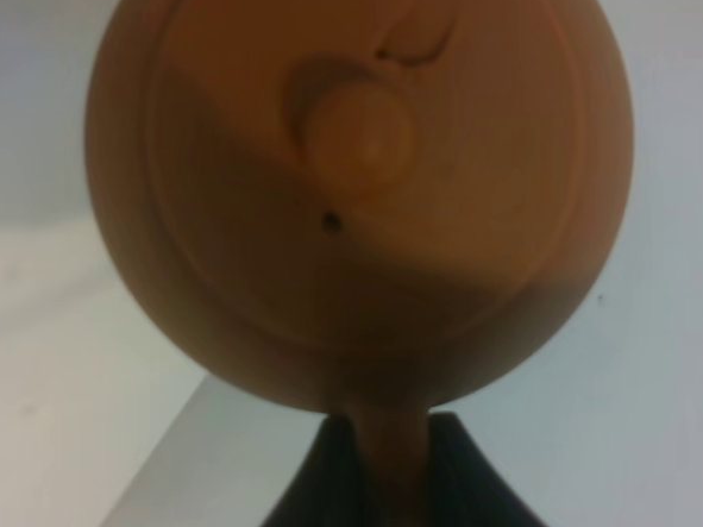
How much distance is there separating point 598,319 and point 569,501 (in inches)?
3.99

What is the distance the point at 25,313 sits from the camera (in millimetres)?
232

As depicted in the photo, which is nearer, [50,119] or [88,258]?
[50,119]

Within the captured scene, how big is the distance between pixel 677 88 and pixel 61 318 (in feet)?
0.774

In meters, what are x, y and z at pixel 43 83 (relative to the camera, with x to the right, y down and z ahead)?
(-0.074, -0.043, 0.177)

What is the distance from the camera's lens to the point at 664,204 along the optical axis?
289mm

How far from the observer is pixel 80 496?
36.0cm

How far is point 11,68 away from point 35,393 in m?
0.141

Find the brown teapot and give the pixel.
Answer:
(359, 176)

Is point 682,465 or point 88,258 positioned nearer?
point 88,258

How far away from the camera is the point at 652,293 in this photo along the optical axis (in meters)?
0.306

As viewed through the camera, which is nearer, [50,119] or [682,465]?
[50,119]

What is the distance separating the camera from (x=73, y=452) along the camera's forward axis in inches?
12.68

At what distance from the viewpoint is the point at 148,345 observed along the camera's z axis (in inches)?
11.90

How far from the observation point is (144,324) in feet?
0.945

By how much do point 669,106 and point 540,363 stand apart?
124 mm

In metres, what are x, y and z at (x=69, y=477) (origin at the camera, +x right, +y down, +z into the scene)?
(-0.129, 0.098, 0.336)

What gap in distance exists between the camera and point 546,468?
0.353 metres
